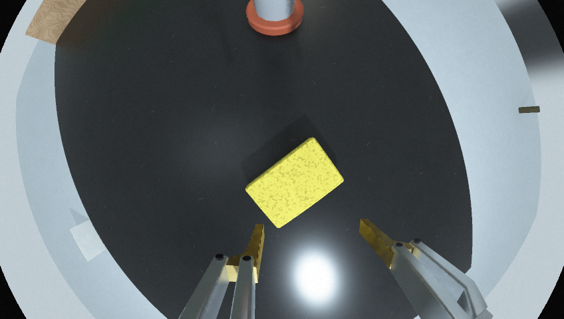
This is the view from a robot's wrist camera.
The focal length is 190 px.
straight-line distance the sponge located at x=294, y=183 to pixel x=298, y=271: 17.0 cm
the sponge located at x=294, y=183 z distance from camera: 24.1 cm
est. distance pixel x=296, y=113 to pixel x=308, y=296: 33.0 cm
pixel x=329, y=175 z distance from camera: 24.1 cm
